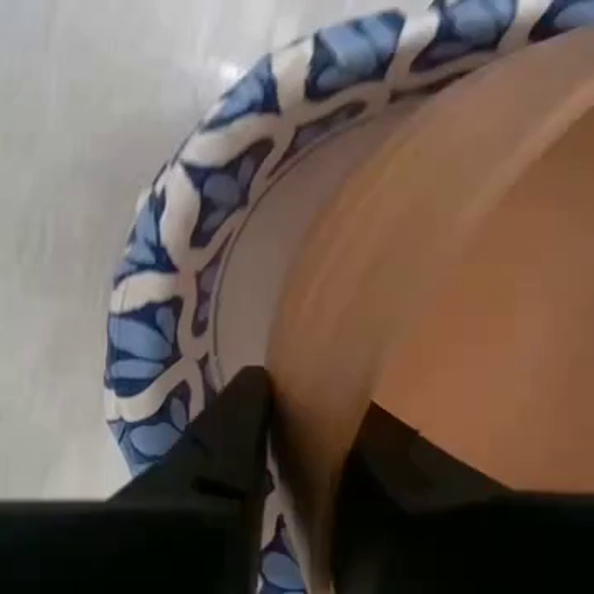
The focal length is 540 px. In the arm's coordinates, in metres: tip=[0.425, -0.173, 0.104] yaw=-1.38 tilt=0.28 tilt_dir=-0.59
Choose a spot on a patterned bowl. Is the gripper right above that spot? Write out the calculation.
Patterned bowl: pixel (159, 330)
Spot straight below the gripper: (230, 333)
Error right in the image ≈ -0.023 m
Error up in the image ≈ 0.011 m
Image right, in the arm's axes = (cos(yaw), sin(yaw)) = (cos(-1.38), sin(-1.38)) = (0.190, -0.982)
Image up, in the arm's axes = (-sin(yaw), cos(yaw)) = (0.982, 0.190)
Move = error right · image right + error up · image up = -0.023 · (0.190, -0.982) + 0.011 · (0.982, 0.190) = (0.006, 0.025) m
Goal = tip + move = (0.425, -0.173) + (0.006, 0.025) = (0.431, -0.148) m
Length of the move = √(0.006² + 0.025²) = 0.026 m
Lined up (within 0.02 m)? 0.026 ≥ 0.02, so no
